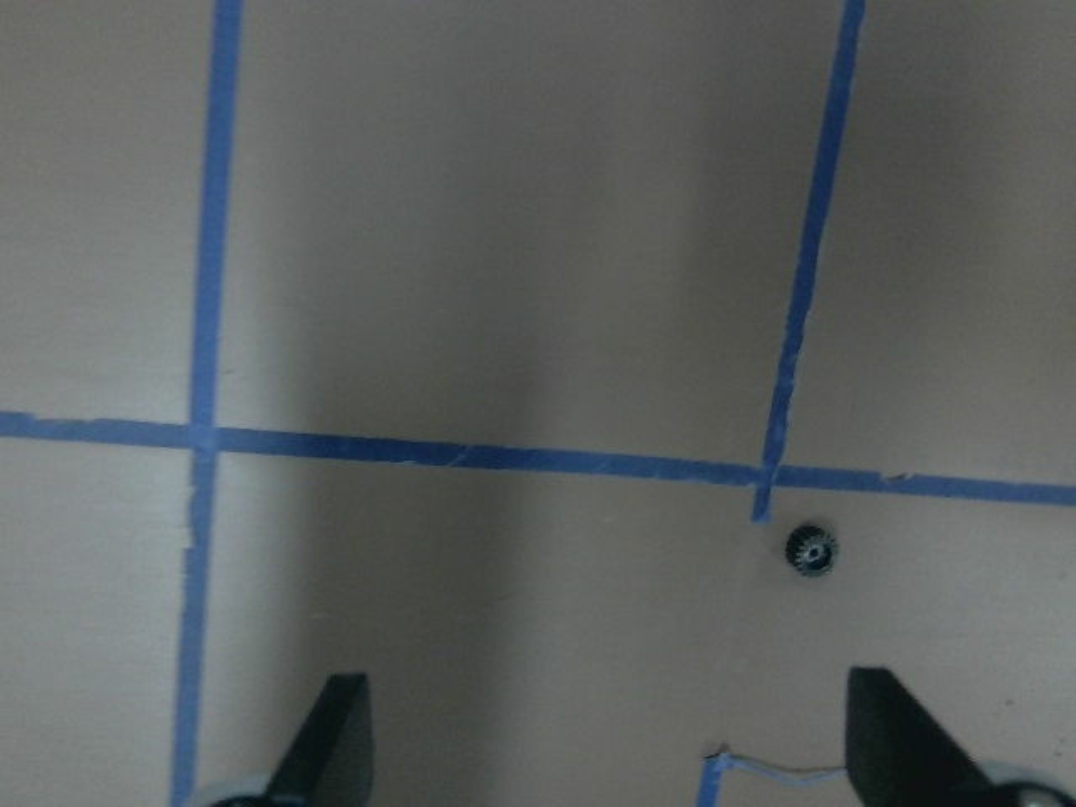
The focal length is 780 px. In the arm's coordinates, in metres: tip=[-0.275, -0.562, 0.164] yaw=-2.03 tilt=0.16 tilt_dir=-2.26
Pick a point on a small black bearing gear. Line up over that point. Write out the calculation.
Small black bearing gear: pixel (812, 550)
Spot straight below the gripper: (510, 477)
Gap right in the picture ≈ 0.140 m
Gap up in the picture ≈ -0.042 m
Picture right, in the arm's axes = (cos(yaw), sin(yaw)) = (cos(-2.03), sin(-2.03)) = (-0.443, -0.896)
Picture up, in the arm's axes = (-sin(yaw), cos(yaw)) = (0.896, -0.443)
Move = gap right × picture right + gap up × picture up = 0.140 × (-0.443, -0.896) + (-0.042) × (0.896, -0.443) = (-0.100, -0.107) m
New position = tip + move = (-0.275, -0.562) + (-0.100, -0.107) = (-0.375, -0.669) m
Distance to move = √((-0.100)² + (-0.107)²) = 0.146 m
Already lined up (within 0.02 m)? 0.146 ≥ 0.02, so no
